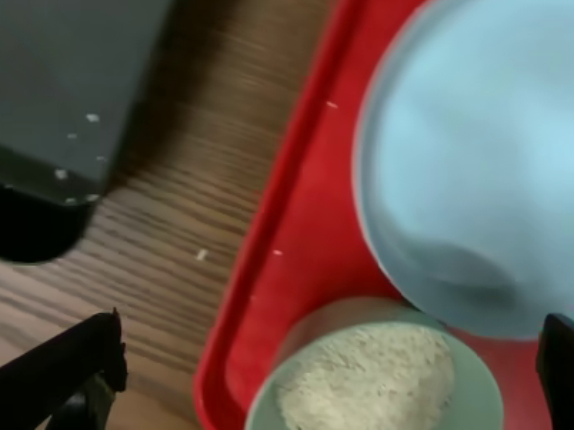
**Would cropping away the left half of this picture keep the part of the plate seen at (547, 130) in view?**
Yes.

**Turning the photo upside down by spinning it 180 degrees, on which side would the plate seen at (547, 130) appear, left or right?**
Left.

